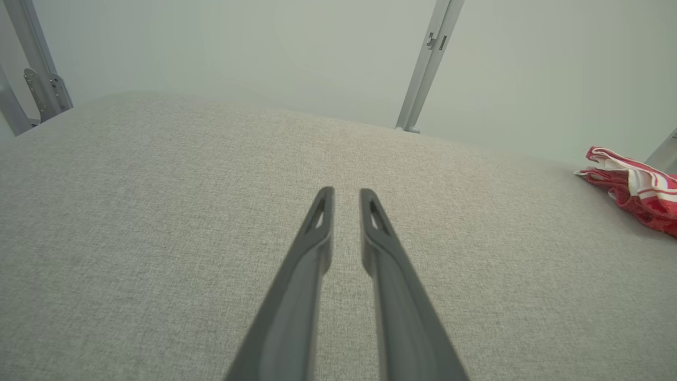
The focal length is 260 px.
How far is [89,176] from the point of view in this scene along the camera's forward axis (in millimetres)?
237

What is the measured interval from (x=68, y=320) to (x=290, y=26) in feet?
2.158

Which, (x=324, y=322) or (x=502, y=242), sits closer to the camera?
(x=324, y=322)

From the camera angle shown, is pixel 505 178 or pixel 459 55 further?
pixel 459 55

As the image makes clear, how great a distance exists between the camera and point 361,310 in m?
0.190

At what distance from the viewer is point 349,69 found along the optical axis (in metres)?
0.670

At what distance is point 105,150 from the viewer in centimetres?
26.9

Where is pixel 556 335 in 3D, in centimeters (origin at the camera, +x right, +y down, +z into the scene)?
(17.3, 11.5, 20.0)

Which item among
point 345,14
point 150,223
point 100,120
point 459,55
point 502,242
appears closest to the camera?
point 150,223

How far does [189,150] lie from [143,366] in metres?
0.213

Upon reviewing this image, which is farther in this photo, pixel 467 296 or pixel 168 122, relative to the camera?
pixel 168 122

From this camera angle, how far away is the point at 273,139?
336mm

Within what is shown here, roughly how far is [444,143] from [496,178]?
113 mm

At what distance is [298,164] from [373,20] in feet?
1.642

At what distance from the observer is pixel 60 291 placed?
162 millimetres

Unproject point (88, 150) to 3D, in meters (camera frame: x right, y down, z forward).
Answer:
(-0.265, -0.042, 0.265)

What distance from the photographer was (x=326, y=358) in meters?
0.165

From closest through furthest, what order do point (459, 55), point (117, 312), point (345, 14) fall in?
point (117, 312) → point (345, 14) → point (459, 55)

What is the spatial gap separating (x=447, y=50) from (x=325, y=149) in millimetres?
534

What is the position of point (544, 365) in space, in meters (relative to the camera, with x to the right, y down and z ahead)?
(0.150, 0.127, 0.184)

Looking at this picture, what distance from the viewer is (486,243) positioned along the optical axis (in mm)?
258

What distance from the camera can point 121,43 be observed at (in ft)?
2.003

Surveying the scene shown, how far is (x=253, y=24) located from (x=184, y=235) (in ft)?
1.934
